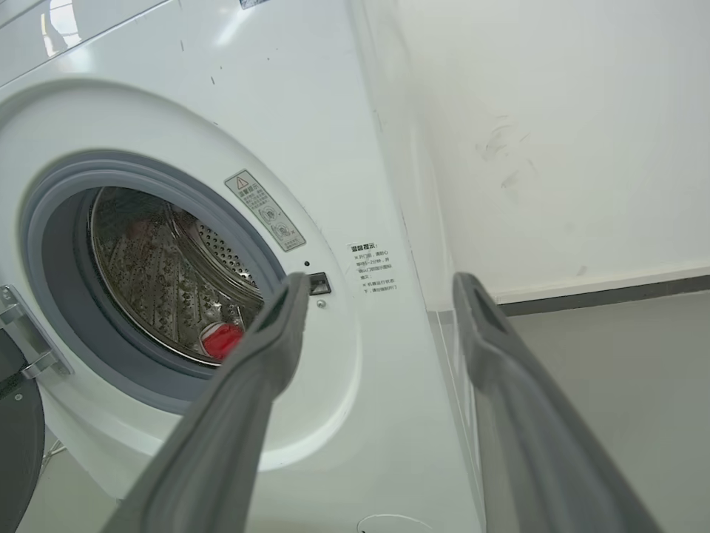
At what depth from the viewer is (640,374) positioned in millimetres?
689

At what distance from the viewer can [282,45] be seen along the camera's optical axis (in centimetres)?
24.7

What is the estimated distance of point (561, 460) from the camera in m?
0.059

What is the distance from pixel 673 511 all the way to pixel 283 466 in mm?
551

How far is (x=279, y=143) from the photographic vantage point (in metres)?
0.278

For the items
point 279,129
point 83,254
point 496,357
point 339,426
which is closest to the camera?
point 496,357

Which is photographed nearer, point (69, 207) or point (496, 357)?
point (496, 357)

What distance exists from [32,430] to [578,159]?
1.051 metres

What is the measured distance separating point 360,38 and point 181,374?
50.4cm

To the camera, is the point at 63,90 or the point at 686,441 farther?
the point at 686,441

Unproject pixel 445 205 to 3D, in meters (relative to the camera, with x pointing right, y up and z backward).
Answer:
(0.223, 0.152, -0.885)

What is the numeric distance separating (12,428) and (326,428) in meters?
0.392

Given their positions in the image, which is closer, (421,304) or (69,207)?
(421,304)

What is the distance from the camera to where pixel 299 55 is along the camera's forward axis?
24.8 cm

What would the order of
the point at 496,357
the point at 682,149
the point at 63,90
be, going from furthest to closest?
the point at 682,149
the point at 63,90
the point at 496,357

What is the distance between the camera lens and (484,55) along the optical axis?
0.725 meters

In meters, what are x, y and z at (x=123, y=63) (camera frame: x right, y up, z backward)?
(-0.177, 0.155, -0.280)

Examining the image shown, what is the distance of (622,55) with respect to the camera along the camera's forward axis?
666 millimetres

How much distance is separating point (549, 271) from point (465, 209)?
270 mm

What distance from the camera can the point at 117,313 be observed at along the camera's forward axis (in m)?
0.547

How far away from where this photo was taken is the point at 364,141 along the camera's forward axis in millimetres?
264

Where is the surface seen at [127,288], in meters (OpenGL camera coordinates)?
(-0.359, -0.034, -0.590)

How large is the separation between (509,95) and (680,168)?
400 mm
